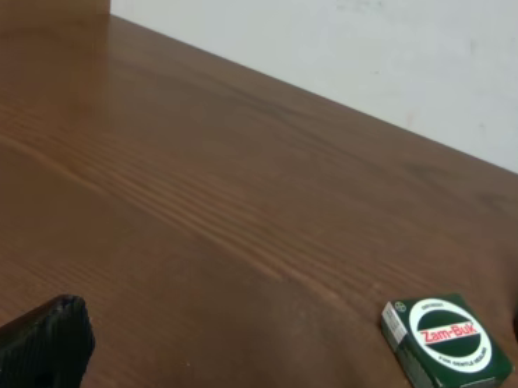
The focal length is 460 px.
Is the green square Zam-Buk box at pixel <454, 363> to the gripper's left or to its right?
A) left
B) right
B
How far does the hand need to go straight ahead to be even with the green square Zam-Buk box at pixel <454, 363>?
A) 253 millimetres
B) 59 millimetres
C) 28 millimetres
D) 122 millimetres
D
